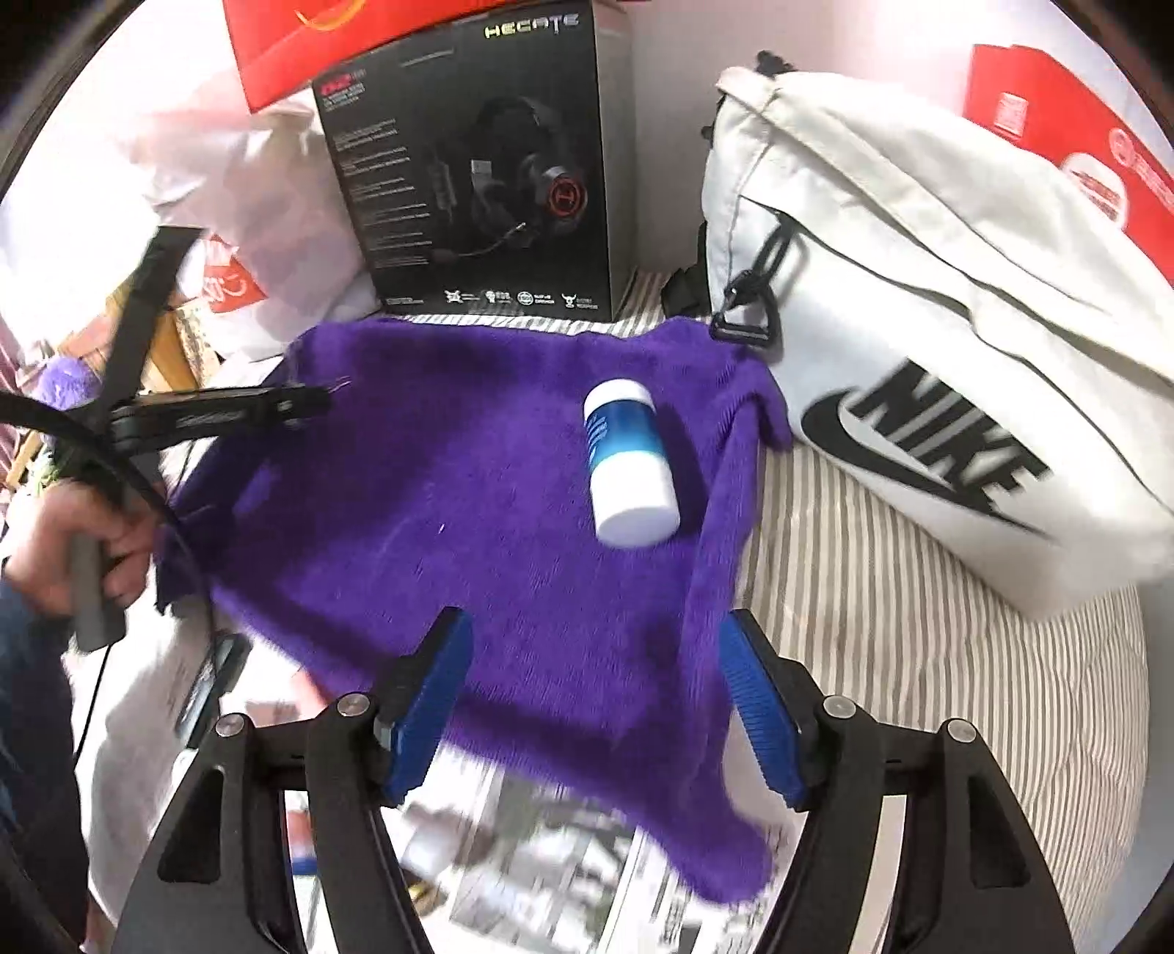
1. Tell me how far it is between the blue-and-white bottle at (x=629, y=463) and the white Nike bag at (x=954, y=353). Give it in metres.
0.148 m.
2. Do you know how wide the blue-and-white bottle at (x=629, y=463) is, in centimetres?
3.5 cm.
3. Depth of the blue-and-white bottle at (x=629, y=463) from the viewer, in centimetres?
19.0 cm.
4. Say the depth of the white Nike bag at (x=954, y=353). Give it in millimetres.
131 mm.
